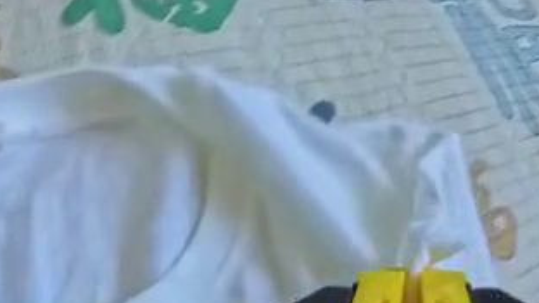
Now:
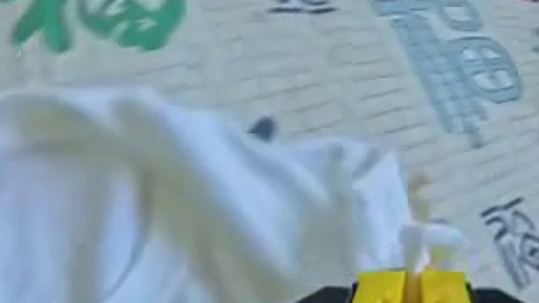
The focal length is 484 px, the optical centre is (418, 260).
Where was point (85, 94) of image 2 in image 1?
[140, 72]
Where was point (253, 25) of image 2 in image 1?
[307, 9]
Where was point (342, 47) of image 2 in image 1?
[399, 32]
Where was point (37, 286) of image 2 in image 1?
[86, 265]
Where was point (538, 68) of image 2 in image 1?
out of view
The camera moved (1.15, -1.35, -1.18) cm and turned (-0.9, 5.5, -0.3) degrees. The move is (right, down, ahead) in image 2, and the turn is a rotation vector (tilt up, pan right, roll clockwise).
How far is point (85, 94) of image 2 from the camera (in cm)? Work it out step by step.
In image 1: (140, 72)
Lens distortion: too large to triangulate
Estimated depth ≈ 22.4 cm
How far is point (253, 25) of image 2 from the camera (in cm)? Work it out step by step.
In image 1: (307, 9)
Lens distortion: too large to triangulate
Estimated depth ≈ 30.3 cm
